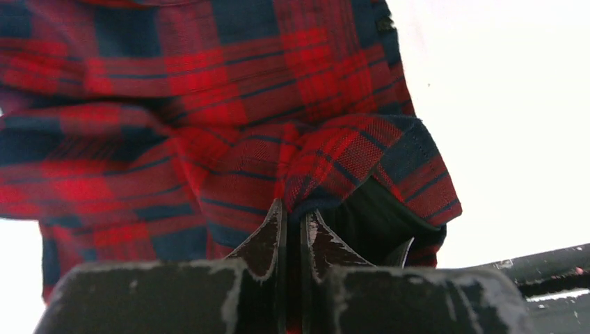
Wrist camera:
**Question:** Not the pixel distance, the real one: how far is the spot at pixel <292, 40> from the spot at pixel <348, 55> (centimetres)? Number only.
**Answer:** 4.0

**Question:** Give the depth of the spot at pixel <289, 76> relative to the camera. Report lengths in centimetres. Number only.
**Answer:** 21.7

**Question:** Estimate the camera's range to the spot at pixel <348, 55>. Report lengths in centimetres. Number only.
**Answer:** 21.0

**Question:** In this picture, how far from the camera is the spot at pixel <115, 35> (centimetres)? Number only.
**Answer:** 21.7

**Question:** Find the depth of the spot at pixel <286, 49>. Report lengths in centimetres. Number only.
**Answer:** 21.1

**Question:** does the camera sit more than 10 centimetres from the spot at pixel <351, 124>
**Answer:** Yes

